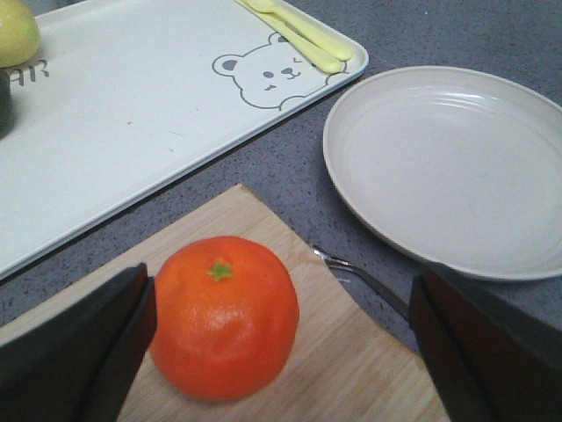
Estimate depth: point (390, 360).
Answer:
0.217 m
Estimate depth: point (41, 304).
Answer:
0.227 m
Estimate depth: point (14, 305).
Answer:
0.243 m
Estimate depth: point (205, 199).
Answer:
0.301 m
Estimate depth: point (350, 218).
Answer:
0.291 m
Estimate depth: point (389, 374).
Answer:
0.212 m
